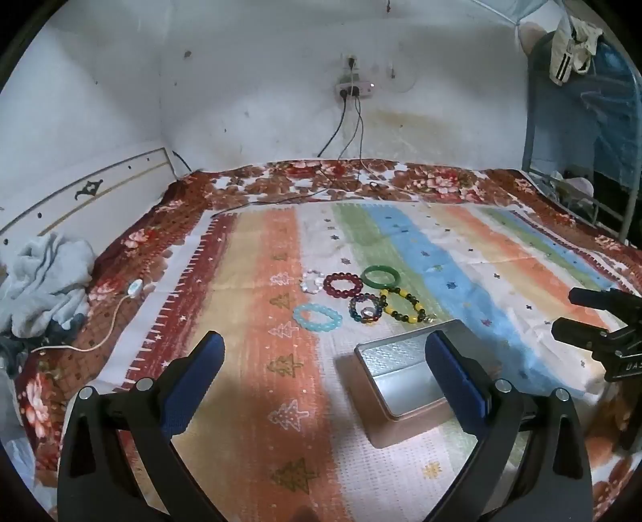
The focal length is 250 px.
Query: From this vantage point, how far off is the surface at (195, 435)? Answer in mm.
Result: approx. 187 mm
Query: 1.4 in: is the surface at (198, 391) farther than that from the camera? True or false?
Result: true
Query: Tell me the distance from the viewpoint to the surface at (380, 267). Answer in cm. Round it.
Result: approx. 49 cm
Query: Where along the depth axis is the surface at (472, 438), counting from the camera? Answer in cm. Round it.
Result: approx. 19 cm
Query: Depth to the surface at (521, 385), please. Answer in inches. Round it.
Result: approx. 9 in
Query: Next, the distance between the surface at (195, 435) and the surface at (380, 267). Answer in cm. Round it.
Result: approx. 43 cm
